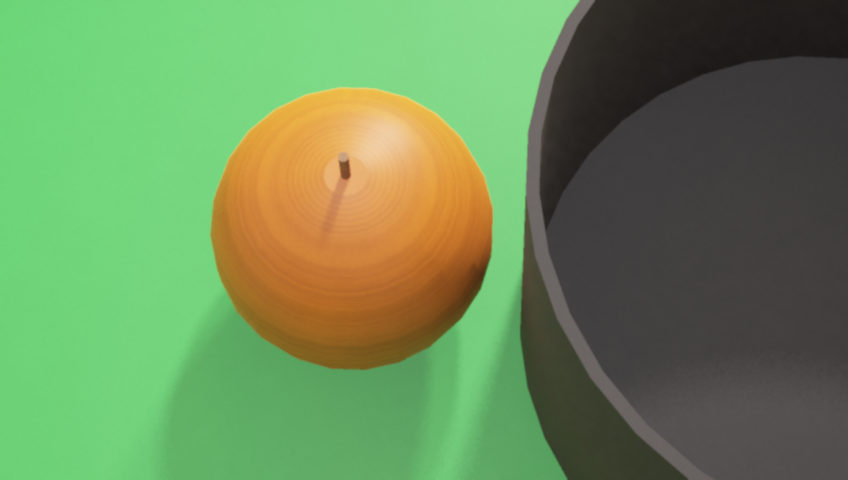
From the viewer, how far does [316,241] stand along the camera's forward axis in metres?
0.405

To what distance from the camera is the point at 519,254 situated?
0.471m

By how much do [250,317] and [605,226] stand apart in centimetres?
10.5

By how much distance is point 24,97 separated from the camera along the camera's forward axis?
1.612ft

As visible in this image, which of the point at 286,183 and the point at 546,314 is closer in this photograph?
the point at 546,314

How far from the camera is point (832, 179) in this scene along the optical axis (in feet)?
1.556

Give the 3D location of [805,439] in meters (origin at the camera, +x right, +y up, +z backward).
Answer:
(0.099, -0.052, -0.446)

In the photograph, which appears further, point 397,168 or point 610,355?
point 610,355

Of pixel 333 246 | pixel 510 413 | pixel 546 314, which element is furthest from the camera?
pixel 510 413

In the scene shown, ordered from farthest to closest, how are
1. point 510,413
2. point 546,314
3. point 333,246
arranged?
point 510,413
point 333,246
point 546,314

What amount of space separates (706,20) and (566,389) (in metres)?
0.121

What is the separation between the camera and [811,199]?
0.472 m

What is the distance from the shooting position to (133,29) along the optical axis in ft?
1.638

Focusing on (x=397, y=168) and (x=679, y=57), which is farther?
(x=679, y=57)

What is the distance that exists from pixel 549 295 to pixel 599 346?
0.095m

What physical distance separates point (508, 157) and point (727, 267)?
6.8 centimetres

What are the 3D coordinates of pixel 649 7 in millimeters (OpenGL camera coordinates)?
(56, 58, -430)

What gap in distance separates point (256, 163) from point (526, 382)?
97 mm

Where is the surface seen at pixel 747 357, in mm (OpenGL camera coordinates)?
(85, -31, -455)

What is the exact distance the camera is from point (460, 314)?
43.0 cm

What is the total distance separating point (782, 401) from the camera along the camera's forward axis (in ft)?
1.478

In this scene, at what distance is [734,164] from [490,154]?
0.067 metres

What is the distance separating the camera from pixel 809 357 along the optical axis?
17.91 inches
